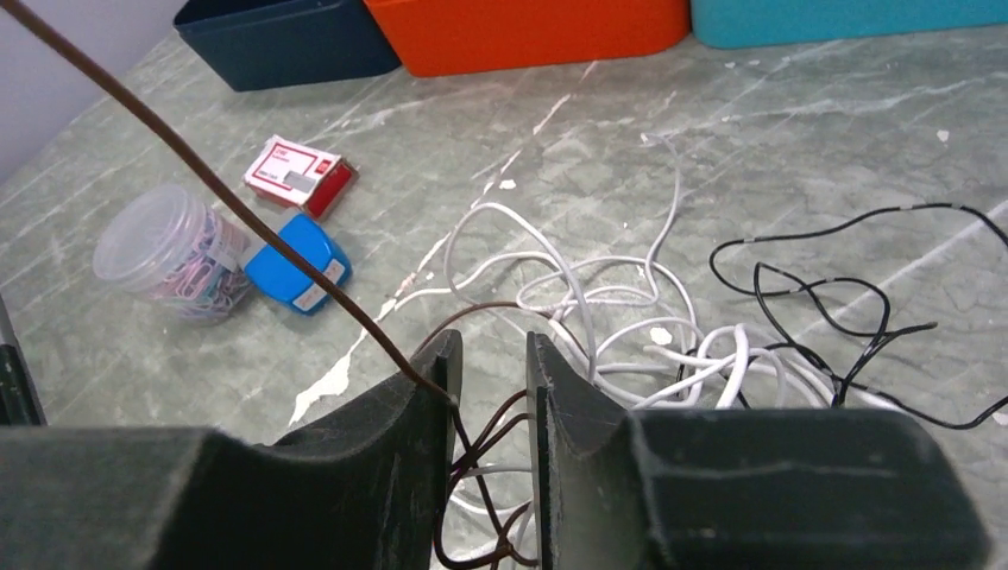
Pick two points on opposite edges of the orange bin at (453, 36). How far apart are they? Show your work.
Real size ~ 17.1 cm
Edge pixels: (388, 38), (681, 38)
Size in the image = 681 - 388 = 293 px
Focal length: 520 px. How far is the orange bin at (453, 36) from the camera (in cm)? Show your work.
Distance = focal length * real size / size in the image = 520 * 17.1 / 293 = 30.3 cm
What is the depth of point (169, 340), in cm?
29.2
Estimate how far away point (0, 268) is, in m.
0.412
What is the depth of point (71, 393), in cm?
30.0
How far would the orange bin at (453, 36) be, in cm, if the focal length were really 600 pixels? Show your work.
Distance = focal length * real size / size in the image = 600 * 17.1 / 293 = 35.0 cm
